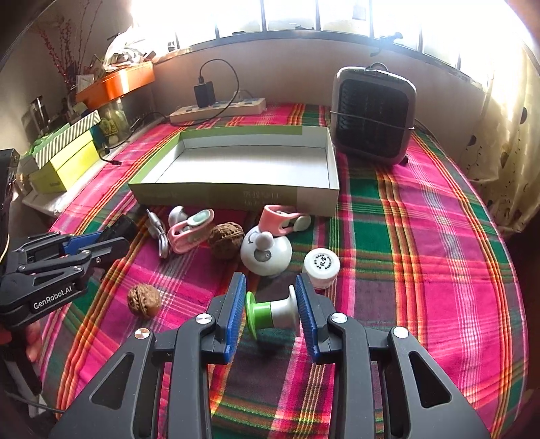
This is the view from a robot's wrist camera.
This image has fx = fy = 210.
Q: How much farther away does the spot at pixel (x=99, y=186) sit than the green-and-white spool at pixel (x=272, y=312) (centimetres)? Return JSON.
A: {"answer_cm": 18.8}
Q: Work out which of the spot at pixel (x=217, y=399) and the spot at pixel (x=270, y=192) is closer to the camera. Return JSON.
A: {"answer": "spot at pixel (x=217, y=399)"}
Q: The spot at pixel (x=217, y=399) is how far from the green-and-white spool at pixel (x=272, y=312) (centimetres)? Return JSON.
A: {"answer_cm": 7.6}
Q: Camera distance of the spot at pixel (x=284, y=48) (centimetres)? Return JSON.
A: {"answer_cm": 38.6}
